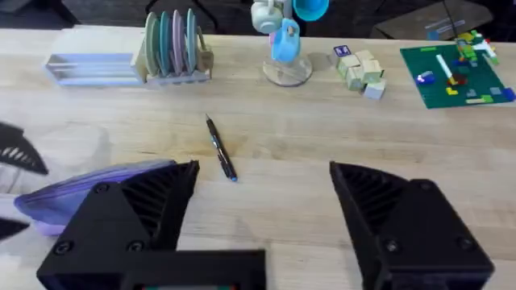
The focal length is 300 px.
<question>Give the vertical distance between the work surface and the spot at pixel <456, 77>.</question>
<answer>2.5 cm</answer>
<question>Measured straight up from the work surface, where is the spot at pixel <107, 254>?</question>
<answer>35.8 cm</answer>
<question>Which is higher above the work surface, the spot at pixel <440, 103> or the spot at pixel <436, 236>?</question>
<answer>the spot at pixel <436, 236></answer>
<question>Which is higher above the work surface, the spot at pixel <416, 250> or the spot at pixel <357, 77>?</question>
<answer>the spot at pixel <416, 250></answer>
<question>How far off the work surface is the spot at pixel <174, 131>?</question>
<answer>0.0 cm</answer>
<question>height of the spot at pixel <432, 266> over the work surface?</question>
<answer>36.0 cm</answer>
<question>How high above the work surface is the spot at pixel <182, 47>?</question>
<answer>8.6 cm</answer>
